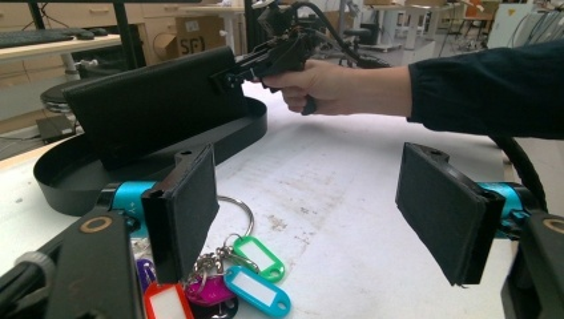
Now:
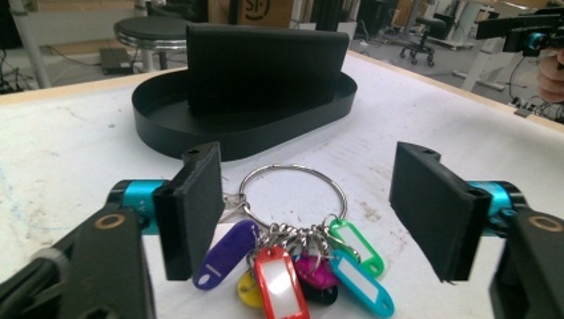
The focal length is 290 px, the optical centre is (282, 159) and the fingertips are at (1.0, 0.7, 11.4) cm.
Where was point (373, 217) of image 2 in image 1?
[279, 227]
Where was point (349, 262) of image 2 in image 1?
[246, 274]
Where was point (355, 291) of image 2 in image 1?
[249, 300]
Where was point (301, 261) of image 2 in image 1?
[193, 285]
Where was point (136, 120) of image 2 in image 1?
[42, 190]
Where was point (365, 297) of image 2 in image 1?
[259, 303]
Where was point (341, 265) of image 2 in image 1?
[237, 278]
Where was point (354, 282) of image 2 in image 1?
[248, 292]
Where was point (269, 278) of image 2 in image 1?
[159, 309]
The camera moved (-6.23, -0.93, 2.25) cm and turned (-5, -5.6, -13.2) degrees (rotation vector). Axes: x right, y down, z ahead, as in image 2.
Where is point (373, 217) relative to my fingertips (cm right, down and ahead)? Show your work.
In image 1: (279, 227)
Lens distortion: small
Without the rotation = (279, 227) rotated by (5, 5.6, 13.2) degrees = (295, 202)
Disparity in x = 295 - 373 = -78 px
Pixels from centre = 295 - 282 = 13 px
Depth = (focal length × move right - pixels from centre × move ahead) / disparity = (290 × (-6.23) - 13 × 2.25) / (-78) = (-1806.7 - 29.25) / (-78) = -1835.95 / (-78) = 23.5 cm
Right of the camera = (x - centre x) × depth / focal length = (373 - 282) × 23.5 / 290 = 7.4 cm
Down from the camera = (y - centre y) × depth / focal length = (217 - 159) × 23.5 / 290 = 4.7 cm
Offset = (right, down, depth) - fingertips = (7.4, 4.7, 23.5) - (1.0, 0.7, 11.4) = (6.4, 4.0, 12.1) cm
Is that point where the fingertips would close? no
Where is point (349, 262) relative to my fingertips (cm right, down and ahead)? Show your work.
In image 1: (246, 274)
Lens distortion: small
Without the rotation = (246, 274) rotated by (5, 5.6, 13.2) degrees = (253, 237)
Disparity in x = 253 - 349 = -96 px
Pixels from centre = 253 - 282 = -29 px
Depth = (focal length × move right - pixels from centre × move ahead) / disparity = (290 × (-6.23) - (-29) × 2.25) / (-96) = (-1806.7 - (-65.25)) / (-96) = -1741.45 / (-96) = 18.1 cm
Right of the camera = (x - centre x) × depth / focal length = (349 - 282) × 18.1 / 290 = 4.2 cm
Down from the camera = (y - centre y) × depth / focal length = (262 - 159) × 18.1 / 290 = 6.4 cm
Offset = (right, down, depth) - fingertips = (4.2, 6.4, 18.1) - (1.0, 0.7, 11.4) = (3.2, 5.7, 6.7) cm
Is that point where the fingertips would close? no
